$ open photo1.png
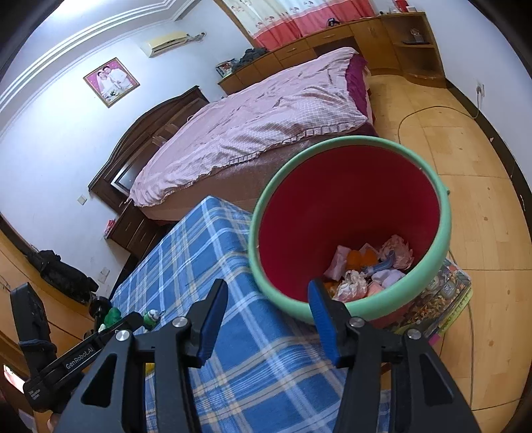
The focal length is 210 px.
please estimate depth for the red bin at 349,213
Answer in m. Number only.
0.351
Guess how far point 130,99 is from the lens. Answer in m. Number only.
1.727
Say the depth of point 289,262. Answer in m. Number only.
0.318
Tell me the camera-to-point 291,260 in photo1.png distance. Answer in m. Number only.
0.324
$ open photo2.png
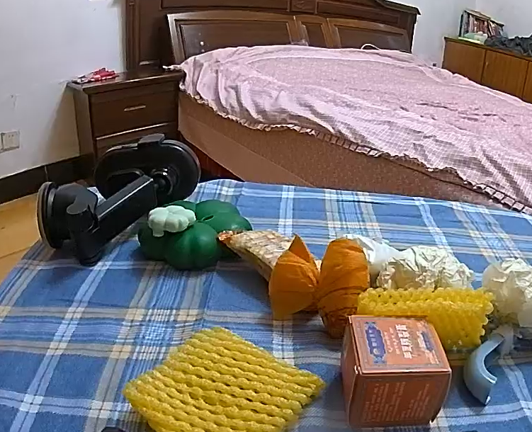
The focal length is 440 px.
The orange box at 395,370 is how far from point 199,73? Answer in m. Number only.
1.823
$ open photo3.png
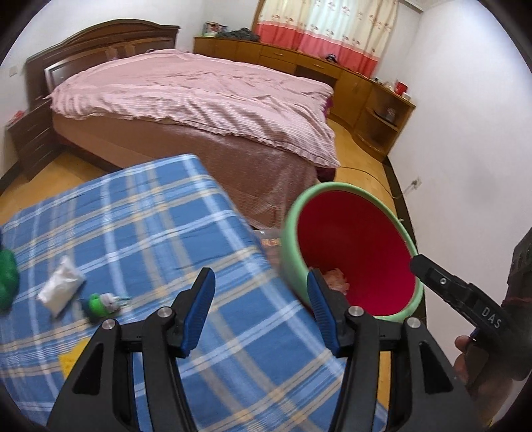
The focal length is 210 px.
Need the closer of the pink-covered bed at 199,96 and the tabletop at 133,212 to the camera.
tabletop
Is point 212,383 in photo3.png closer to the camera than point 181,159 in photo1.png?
Yep
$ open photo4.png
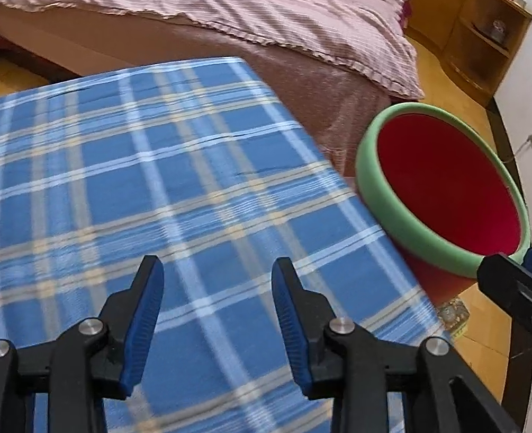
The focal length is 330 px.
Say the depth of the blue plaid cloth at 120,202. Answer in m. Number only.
0.250
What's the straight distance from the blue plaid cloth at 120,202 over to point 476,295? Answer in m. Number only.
1.141
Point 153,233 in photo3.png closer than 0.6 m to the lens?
Yep
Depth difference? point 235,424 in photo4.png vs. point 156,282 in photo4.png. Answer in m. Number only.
0.065
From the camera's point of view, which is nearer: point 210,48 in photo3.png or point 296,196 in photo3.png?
point 296,196 in photo3.png
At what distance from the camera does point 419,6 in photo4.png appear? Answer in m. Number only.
2.136
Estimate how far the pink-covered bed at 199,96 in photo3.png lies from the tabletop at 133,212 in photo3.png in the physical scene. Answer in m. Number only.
0.679
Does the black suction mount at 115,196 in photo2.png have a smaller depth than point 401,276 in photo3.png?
Nope
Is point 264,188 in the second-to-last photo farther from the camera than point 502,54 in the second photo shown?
Nope
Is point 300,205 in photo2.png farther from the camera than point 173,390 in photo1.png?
Yep
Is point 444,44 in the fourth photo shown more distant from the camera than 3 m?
Nope
